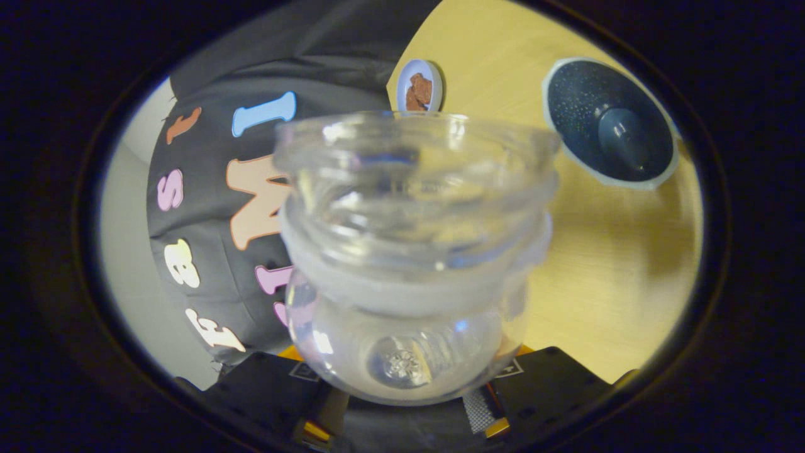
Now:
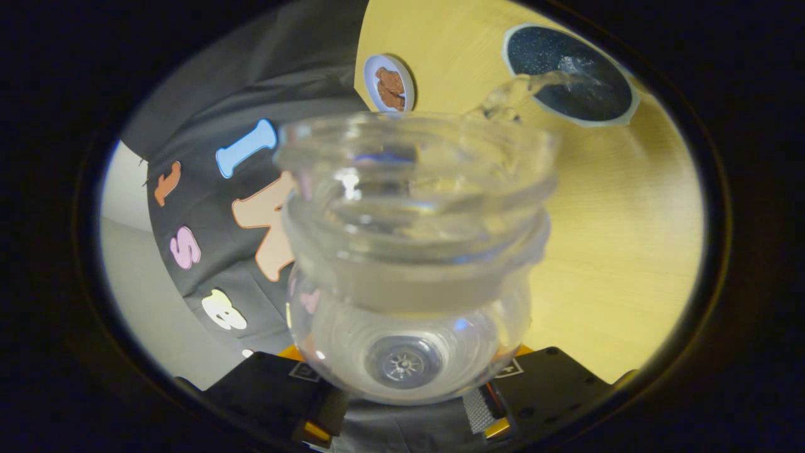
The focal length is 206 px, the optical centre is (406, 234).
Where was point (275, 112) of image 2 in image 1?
[304, 88]
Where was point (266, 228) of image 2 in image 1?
[252, 195]
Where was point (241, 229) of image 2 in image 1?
[228, 189]
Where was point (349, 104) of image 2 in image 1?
[375, 100]
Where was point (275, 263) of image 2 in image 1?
[248, 233]
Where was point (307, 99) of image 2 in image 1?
[340, 84]
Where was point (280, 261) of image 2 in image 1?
[254, 232]
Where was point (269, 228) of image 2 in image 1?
[254, 196]
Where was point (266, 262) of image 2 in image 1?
[239, 229]
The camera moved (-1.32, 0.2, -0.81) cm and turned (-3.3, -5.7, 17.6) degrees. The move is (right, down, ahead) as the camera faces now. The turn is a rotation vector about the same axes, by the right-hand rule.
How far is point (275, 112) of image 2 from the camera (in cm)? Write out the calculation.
Match in image 1: (304, 88)
Lens distortion: too large to triangulate
Depth: about 53.7 cm
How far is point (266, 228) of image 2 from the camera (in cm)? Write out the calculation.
Match in image 1: (252, 195)
Lens distortion: too large to triangulate
Depth: about 61.3 cm
